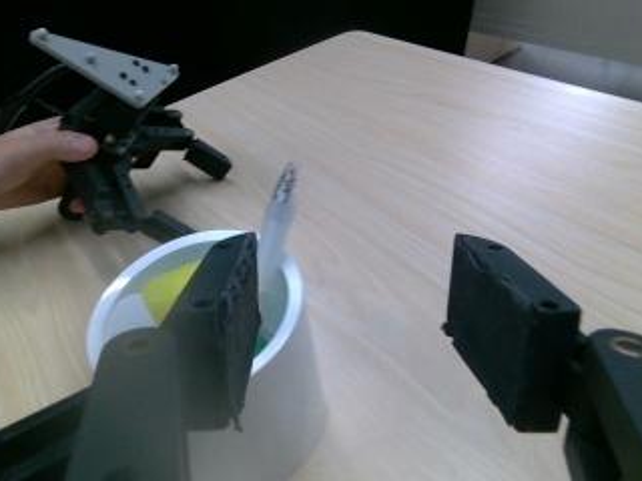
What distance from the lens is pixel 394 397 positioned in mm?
233

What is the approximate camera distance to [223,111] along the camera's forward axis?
1.703ft

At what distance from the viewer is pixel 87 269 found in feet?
1.11

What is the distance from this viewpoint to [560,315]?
7.0 cm

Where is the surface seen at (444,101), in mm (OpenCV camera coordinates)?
(133, -150, 469)

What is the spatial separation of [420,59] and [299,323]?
49.1 centimetres

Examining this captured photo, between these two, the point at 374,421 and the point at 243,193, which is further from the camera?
the point at 243,193

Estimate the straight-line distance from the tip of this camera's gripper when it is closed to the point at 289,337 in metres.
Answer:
0.06

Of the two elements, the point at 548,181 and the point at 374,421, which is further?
the point at 548,181

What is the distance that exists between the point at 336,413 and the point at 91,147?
0.781 feet

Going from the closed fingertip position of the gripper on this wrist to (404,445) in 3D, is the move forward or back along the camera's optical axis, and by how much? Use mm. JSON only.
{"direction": "forward", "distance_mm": 101}

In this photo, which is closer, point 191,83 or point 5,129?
point 5,129

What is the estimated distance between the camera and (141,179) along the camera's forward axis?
42.8 centimetres

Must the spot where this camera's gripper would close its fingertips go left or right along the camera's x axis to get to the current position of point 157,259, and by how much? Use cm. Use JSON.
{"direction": "left", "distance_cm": 8.1}

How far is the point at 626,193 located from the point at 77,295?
1.369ft

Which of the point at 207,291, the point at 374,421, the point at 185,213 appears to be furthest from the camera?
the point at 185,213

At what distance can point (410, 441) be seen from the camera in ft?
0.70

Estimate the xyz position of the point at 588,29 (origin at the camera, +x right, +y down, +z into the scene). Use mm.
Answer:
(911, -721, 1480)

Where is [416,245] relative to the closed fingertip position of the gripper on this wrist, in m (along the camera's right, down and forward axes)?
(0.061, -0.003, 0.202)

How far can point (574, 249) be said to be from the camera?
11.54 inches

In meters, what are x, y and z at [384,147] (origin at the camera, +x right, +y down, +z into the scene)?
(0.060, -0.089, 0.416)

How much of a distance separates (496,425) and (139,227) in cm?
25.6

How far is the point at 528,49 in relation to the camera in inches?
81.31

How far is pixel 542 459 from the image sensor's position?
0.661 feet

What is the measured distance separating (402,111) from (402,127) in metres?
0.04

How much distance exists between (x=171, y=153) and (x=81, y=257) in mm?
155

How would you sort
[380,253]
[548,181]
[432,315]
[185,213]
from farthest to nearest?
1. [185,213]
2. [548,181]
3. [380,253]
4. [432,315]
